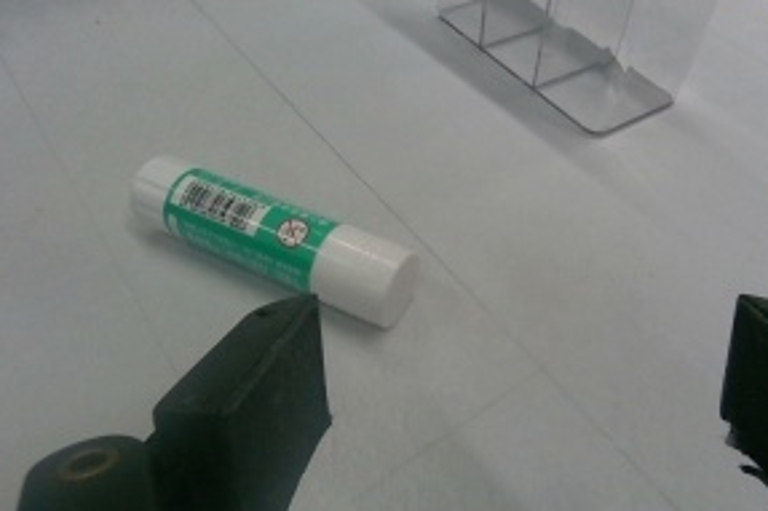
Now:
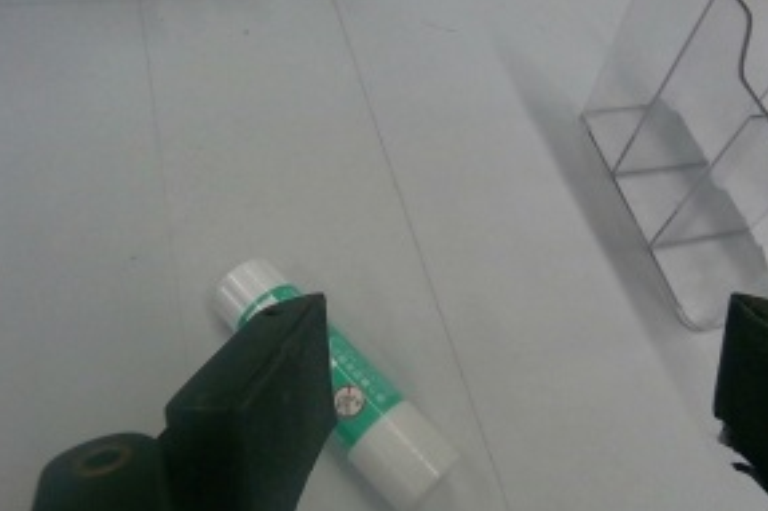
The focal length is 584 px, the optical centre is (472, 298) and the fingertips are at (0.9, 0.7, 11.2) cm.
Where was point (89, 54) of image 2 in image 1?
out of view
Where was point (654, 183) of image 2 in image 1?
[520, 45]
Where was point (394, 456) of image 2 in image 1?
[351, 264]
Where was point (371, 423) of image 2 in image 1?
[319, 243]
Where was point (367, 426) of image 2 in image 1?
[317, 247]
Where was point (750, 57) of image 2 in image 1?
out of view
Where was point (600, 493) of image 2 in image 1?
[563, 273]
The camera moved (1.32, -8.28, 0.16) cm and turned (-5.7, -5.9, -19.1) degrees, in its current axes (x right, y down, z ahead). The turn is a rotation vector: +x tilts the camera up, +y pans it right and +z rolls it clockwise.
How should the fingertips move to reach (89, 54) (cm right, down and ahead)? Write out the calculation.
Same point in image 1: out of view, so can't triangulate
Depth by eye ~ 25.4 cm
Right of the camera ~ -16.9 cm
Down from the camera ~ -10.7 cm
Offset = (right, down, depth) - fingertips = (-16.9, -10.7, 25.4) - (0.9, 0.7, 11.2) = (-17.8, -11.4, 14.2) cm
If I closed now, would that point be between the fingertips? no
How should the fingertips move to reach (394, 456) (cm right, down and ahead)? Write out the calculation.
Same point in image 1: (351, 264)
Lens distortion: small
Corrected for the turn = (351, 264) rotated by (5.7, 5.9, 19.1) degrees = (438, 179)
Parallax in y = 179 - 456 = -277 px
Pixels from centre = 179 - 298 = -119 px
Depth = (focal length * move down - pixels from centre * move ahead) / parallax = (584 * (-8.28) - (-119) * 0.16) / (-277) = (-4835.52 - (-19.04)) / (-277) = -4816.48 / (-277) = 17.4 cm
Right of the camera = (x - centre x) * depth / focal length = (394 - 472) * 17.4 / 584 = -2.3 cm
Down from the camera = (y - centre y) * depth / focal length = (456 - 298) * 17.4 / 584 = 4.7 cm
Offset = (right, down, depth) - fingertips = (-2.3, 4.7, 17.4) - (0.9, 0.7, 11.2) = (-3.2, 4.0, 6.2) cm
If I closed now, would that point be between the fingertips? no
